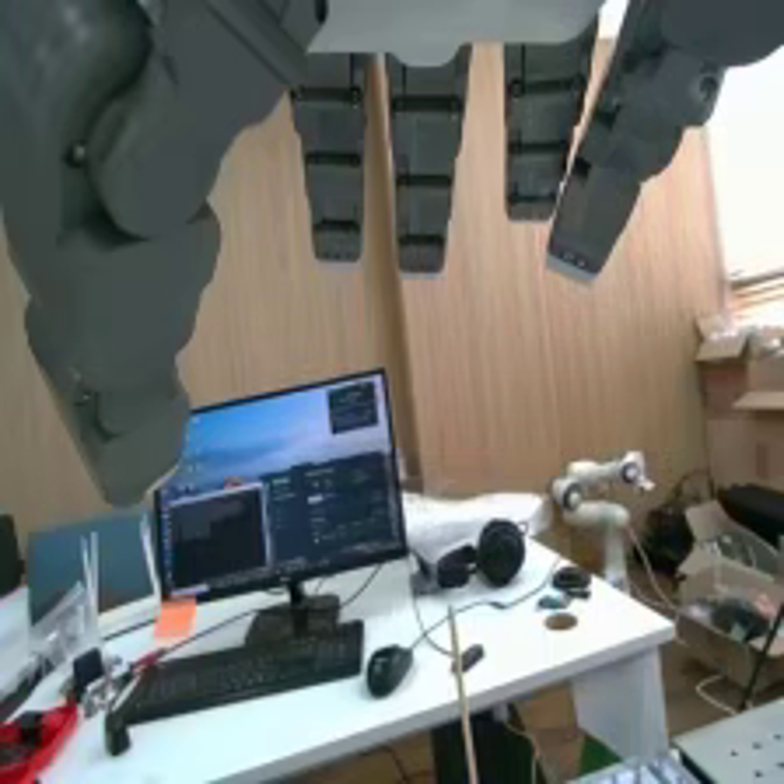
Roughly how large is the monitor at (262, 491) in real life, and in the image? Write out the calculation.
True size ~ 53.4 cm
Edge pixels: (157, 512), (394, 466)
Size in pixels = sqrt((394 - 157)**2 + (512 - 466)**2) = 241 px
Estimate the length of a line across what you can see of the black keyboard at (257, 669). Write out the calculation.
True size ~ 42.6 cm
Edge pixels: (132, 697), (361, 647)
Size in pixels = sqrt((361 - 132)**2 + (697 - 647)**2) = 234 px
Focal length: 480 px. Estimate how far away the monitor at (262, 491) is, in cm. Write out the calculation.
Distance from the camera = focal length * true size / size in pixels = 480 * 53.4 / 241 = 106.4 cm
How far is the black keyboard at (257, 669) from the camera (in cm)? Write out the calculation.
Distance from the camera = focal length * true size / size in pixels = 480 * 42.6 / 234 = 87.4 cm
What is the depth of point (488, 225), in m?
2.76
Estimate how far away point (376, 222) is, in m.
2.90
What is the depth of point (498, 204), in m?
2.78
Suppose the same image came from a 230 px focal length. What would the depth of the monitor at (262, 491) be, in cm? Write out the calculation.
Distance from the camera = focal length * true size / size in pixels = 230 * 53.4 / 241 = 51.0 cm
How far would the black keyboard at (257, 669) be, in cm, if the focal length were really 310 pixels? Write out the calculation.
Distance from the camera = focal length * true size / size in pixels = 310 * 42.6 / 234 = 56.4 cm
